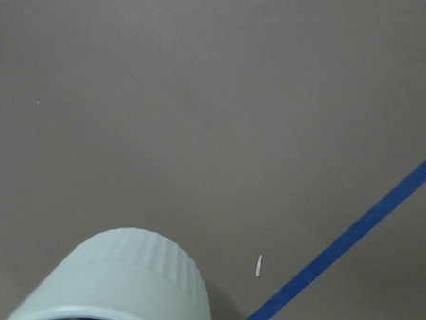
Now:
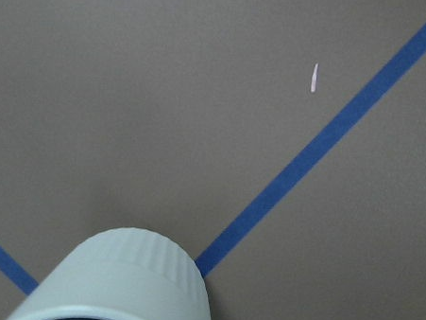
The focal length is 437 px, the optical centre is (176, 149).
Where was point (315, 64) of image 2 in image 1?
[260, 256]
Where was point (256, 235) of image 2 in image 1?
out of view
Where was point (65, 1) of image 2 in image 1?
[78, 193]
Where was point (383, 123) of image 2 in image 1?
[308, 304]
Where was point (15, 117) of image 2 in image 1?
[40, 274]
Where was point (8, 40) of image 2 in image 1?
[36, 217]
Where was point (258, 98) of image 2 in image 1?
[216, 277]
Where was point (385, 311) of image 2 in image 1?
out of view
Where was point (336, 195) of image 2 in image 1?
out of view
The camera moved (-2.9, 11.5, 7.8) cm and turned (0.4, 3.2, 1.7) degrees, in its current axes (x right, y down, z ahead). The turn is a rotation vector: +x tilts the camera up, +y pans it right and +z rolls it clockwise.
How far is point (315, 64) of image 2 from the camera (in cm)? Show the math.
Same point in image 1: (260, 256)
Lens distortion: small
Without the rotation = (260, 256) rotated by (-0.4, -3.2, -1.7) degrees = (238, 256)
Shift in y = 256 - 64 = 192 px
Pixels from centre = 256 - 149 = 107 px
Depth = (focal length * move down - pixels from centre * move ahead) / shift = (437 * 11.5 - 107 * 7.8) / 192 = (5025.5 - 834.6) / 192 = 4190.9 / 192 = 21.8 cm
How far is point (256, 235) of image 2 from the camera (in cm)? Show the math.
Same point in image 1: out of view, so can't triangulate
Depth: about 22.4 cm
